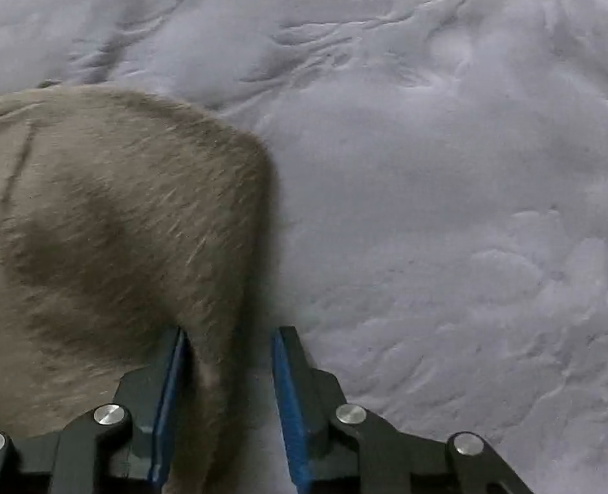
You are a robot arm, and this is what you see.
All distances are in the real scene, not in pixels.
- point-to-point distance the spot at 312,16–the spot at 344,132: 0.05 m.
- range to the spot at 259,261: 0.13 m.
- the spot at 50,378 distance to camera: 0.12 m.
- sensor-to-spot at 312,16 distance: 0.13 m.
- farther target (the spot at 41,74, the spot at 344,132): The spot at 41,74.
- the spot at 277,66 z distance from camera: 0.13 m.
- distance between the spot at 157,240 and the spot at 50,378: 0.07 m.
